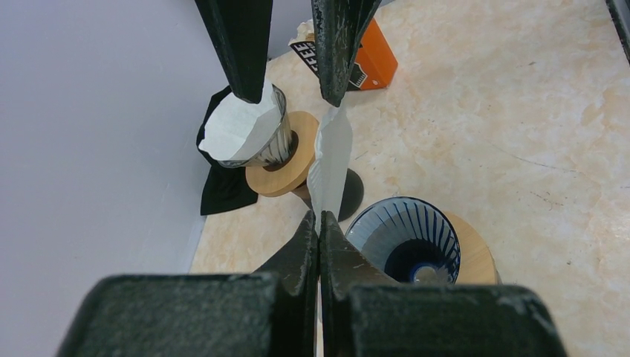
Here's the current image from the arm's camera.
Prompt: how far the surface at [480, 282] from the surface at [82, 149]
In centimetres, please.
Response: Approximately 63.4 cm

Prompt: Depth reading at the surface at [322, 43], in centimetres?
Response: Approximately 10.4 cm

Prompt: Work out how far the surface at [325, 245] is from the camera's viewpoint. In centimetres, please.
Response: Approximately 10.2 cm

